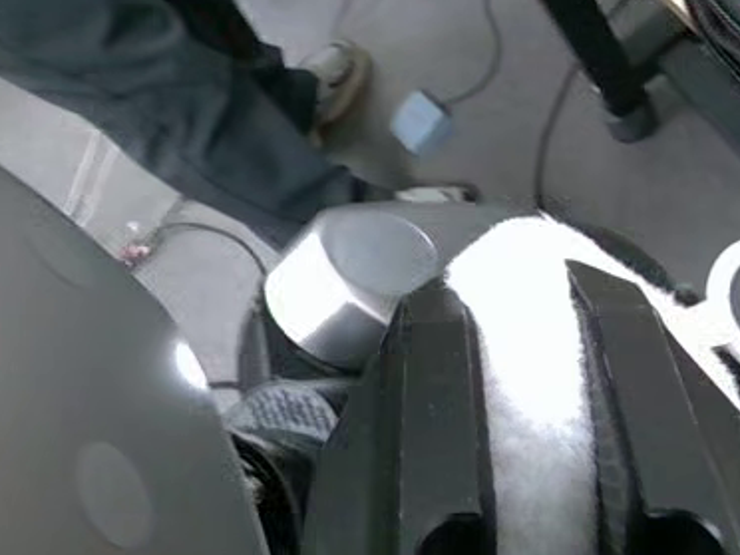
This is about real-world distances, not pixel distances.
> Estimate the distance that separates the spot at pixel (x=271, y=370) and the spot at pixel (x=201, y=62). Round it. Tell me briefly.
The distance is about 50 centimeters.
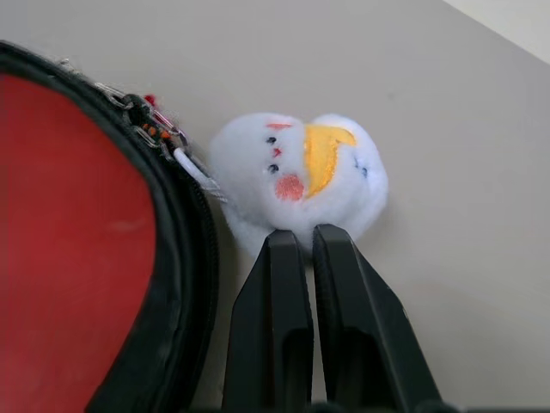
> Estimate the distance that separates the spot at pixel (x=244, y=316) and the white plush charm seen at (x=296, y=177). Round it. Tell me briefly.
The distance is about 4 centimeters.
